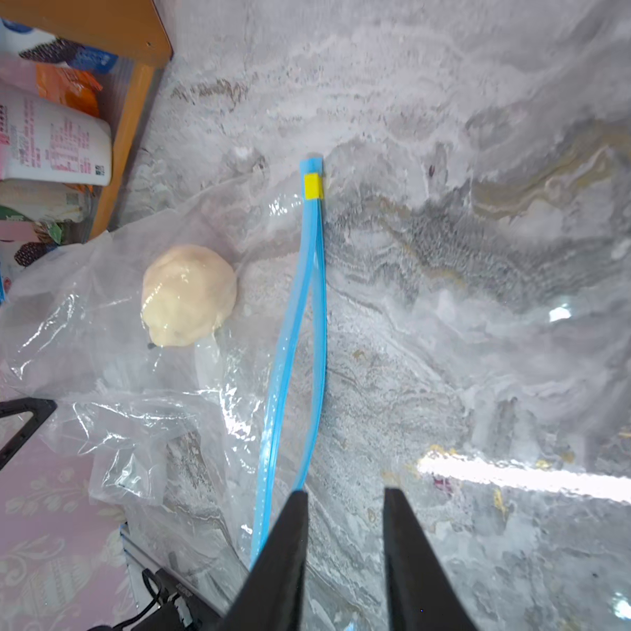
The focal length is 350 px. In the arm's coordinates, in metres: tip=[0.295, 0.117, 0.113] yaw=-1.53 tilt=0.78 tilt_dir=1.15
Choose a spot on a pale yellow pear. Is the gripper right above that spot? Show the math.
Pale yellow pear: at (189, 294)
Where the gripper would land: (485, 398)
Offset right in the image ≈ -0.210 m
Offset up in the image ≈ 0.035 m
Image right, in the arm's axes = (cos(yaw), sin(yaw)) = (cos(-1.53), sin(-1.53)) = (0.041, -0.999)
Image up, in the arm's axes = (-sin(yaw), cos(yaw)) = (0.999, 0.041)
Move = offset right × image right + offset up × image up = -0.210 × (0.041, -0.999) + 0.035 × (0.999, 0.041) = (0.026, 0.211) m
Target = tip + move = (0.295, 0.117) + (0.026, 0.211) = (0.321, 0.328) m
Distance to move = √(0.026² + 0.211²) = 0.213 m
Lined up (within 0.02 m)? 0.213 ≥ 0.02, so no
